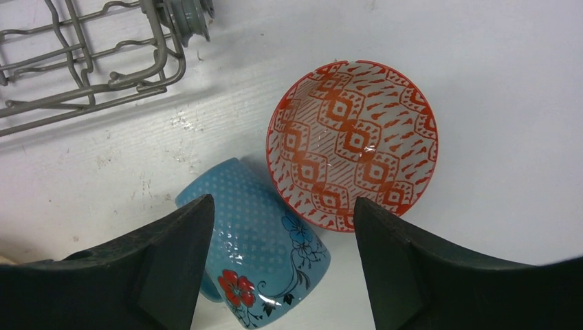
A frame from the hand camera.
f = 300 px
Prompt: State the position of the blue mug relative to the fingertips of the gripper as x, y, z values in inches, with the camera axes being x right, y down, z forward.
Response: (-0.4, 1.6, 1.5)

